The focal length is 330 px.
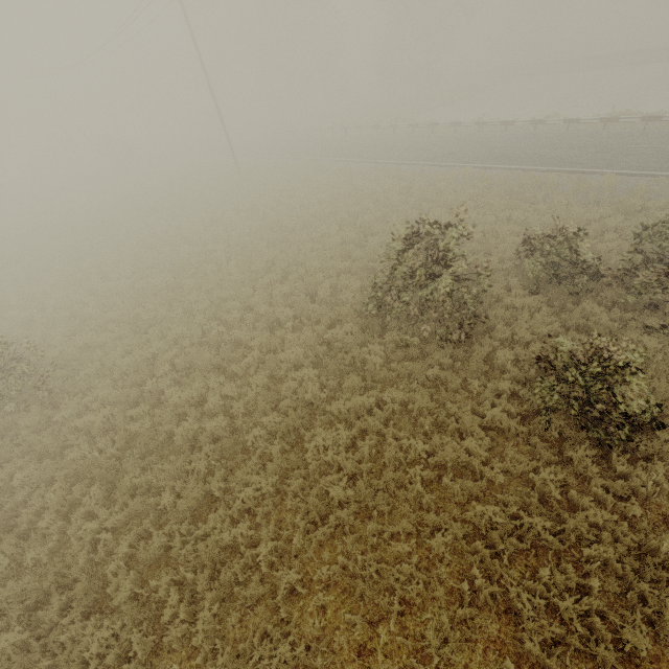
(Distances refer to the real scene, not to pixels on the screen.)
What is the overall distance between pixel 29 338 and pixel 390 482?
1521cm

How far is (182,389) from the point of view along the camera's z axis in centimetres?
998

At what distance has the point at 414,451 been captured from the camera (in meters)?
7.12

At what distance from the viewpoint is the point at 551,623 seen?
195 inches

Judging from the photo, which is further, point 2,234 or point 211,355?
point 2,234

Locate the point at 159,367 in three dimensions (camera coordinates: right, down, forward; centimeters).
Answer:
(-568, 107, 1085)

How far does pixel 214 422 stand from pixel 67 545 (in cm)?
378

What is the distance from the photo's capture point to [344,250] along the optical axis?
45.6 ft

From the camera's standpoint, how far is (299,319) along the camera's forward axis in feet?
38.2

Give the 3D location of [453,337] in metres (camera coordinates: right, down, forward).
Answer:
(3.22, 0.07, 9.08)

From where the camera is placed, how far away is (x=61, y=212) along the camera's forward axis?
97.8ft

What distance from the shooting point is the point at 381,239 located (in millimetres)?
14836

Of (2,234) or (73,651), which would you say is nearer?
(73,651)

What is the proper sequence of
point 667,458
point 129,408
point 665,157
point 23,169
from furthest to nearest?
point 23,169, point 665,157, point 129,408, point 667,458

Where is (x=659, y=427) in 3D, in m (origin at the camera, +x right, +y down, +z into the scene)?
(5.75, 1.64, 5.93)

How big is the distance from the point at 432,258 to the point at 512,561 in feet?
21.4

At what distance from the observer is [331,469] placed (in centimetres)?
738

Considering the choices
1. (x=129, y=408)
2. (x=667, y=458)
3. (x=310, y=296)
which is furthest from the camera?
(x=310, y=296)

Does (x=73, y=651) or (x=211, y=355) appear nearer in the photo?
(x=73, y=651)

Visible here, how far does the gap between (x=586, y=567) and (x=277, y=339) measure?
869 cm
